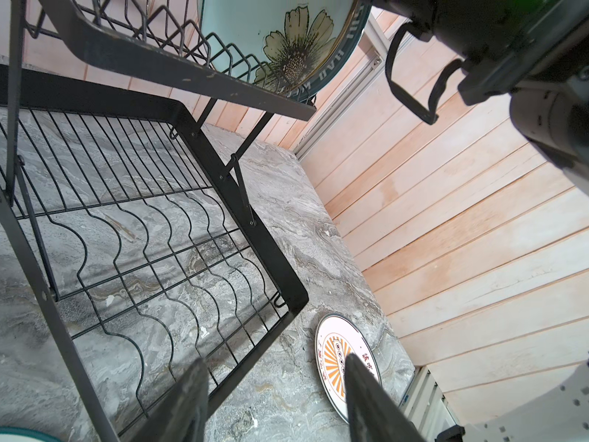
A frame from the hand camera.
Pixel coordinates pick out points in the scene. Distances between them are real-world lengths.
### Kindly provide the distance between point (551, 395) and point (186, 110). No need to be exact. Write numbers in words.
Six hundred thirty-nine millimetres

### If I drew a straight line from point (250, 85) to point (279, 255), how long would it be? No need to be exact. Write numbers in words.
Two hundred sixty-three millimetres

### What's the range from the camera to point (498, 357)? No need to be exact. Write numbers in words.
Six hundred fifteen millimetres

### point (535, 279) vs point (250, 85), which is further away
Point (535, 279)

### Point (535, 279) and point (498, 357): distance? No need to be exact. Write numbers in words.
One hundred ninety millimetres

### How far does the camera sit from point (83, 29)? No need to be exact. Write numbers in words.
One hundred five millimetres

### From where this photo was taken, how far away is point (551, 395)? No need to be exact. Write numbers in words.
Three hundred three millimetres

### Looking at this photo, what's the depth of point (186, 110)? No need to be exact. Write numbers in words.
Four hundred forty-seven millimetres

